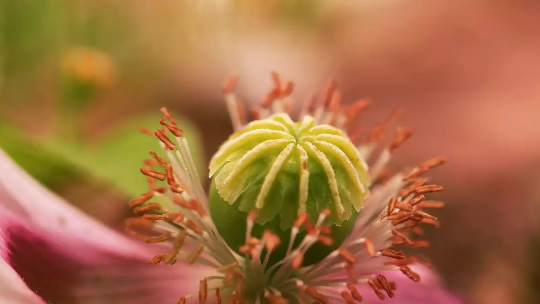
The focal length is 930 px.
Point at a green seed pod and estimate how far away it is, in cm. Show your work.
Pixel: (287, 181)
Endpoints: (211, 186), (368, 176)
Size in pixels = sqrt((368 - 211)^2 + (186 - 176)^2) = 157 px
True size ≈ 1.6 cm
Distance = focal length * true size / size in pixels = 930 * 1.6 / 157 = 9.5 cm
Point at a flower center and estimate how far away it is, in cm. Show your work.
Pixel: (289, 214)
Endpoints: (132, 201), (438, 224)
Size in pixels = sqrt((438 - 132)^2 + (224 - 201)^2) = 307 px
True size ≈ 3.1 cm
Distance = focal length * true size / size in pixels = 930 * 3.1 / 307 = 9.4 cm
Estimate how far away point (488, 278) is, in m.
0.133
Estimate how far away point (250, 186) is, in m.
0.092
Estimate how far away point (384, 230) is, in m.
0.100
